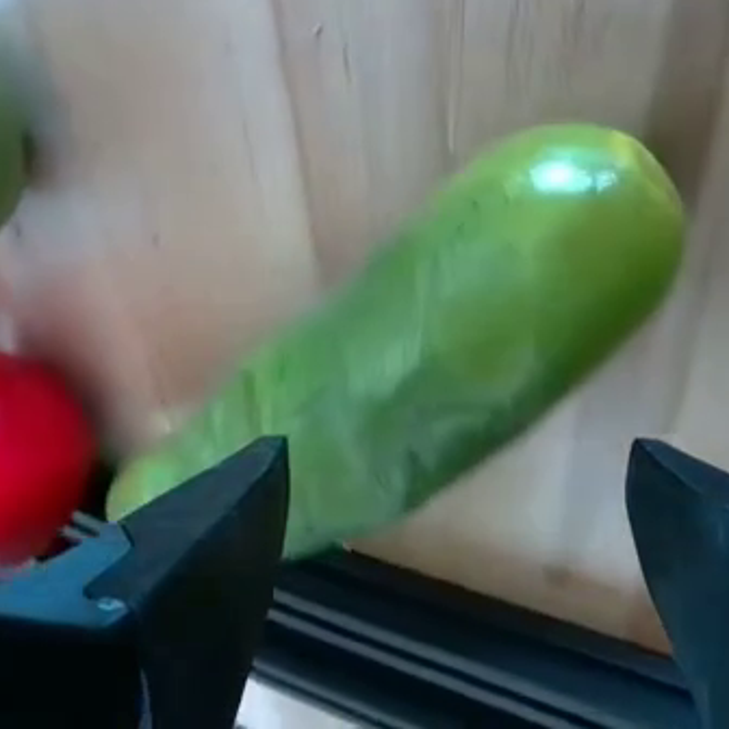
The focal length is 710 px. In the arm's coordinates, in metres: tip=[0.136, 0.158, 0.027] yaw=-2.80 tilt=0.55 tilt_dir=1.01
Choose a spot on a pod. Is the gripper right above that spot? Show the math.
Pod: pixel (448, 328)
Where the gripper would land: (482, 437)
Offset right in the picture ≈ -0.008 m
Offset up in the picture ≈ 0.019 m
Picture right, in the arm's axes = (cos(yaw), sin(yaw)) = (cos(-2.80), sin(-2.80)) = (-0.942, -0.335)
Picture up, in the arm's axes = (-sin(yaw), cos(yaw)) = (0.335, -0.942)
Move = offset right × picture right + offset up × picture up = -0.008 × (-0.942, -0.335) + 0.019 × (0.335, -0.942) = (0.014, -0.015) m
Goal = tip + move = (0.136, 0.158) + (0.014, -0.015) = (0.150, 0.143) m
Distance to move = √(0.014² + (-0.015)²) = 0.021 m
Lined up (within 0.02 m)? 0.021 ≥ 0.02, so no
